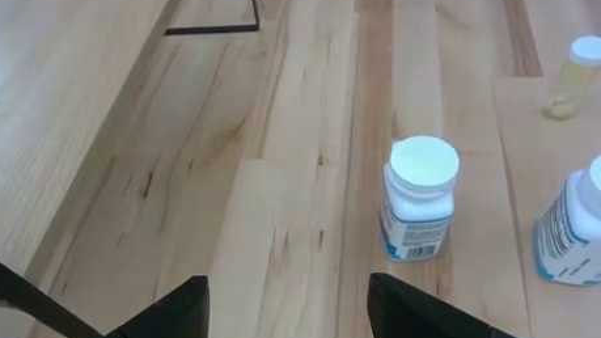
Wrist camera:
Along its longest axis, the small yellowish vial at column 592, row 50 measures 65 millimeters.
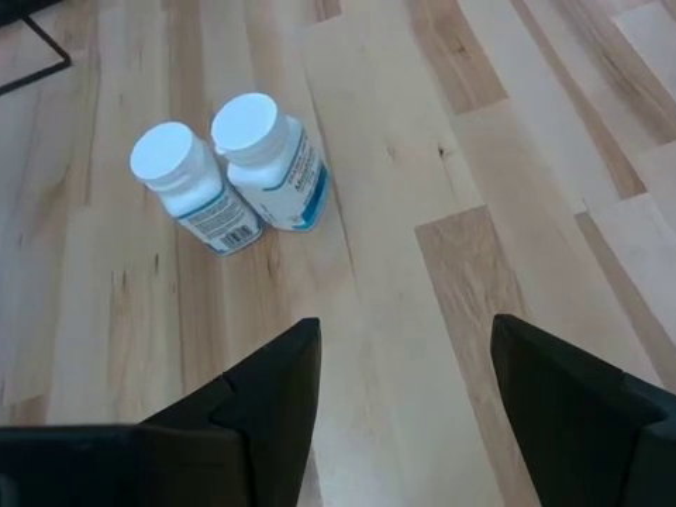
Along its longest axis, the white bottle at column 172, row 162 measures 91 millimeters.
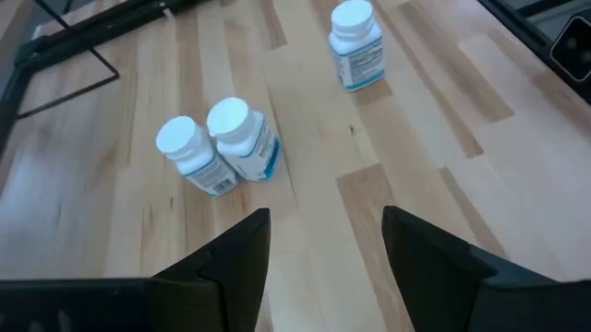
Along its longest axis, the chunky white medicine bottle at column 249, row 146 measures 87 millimeters.
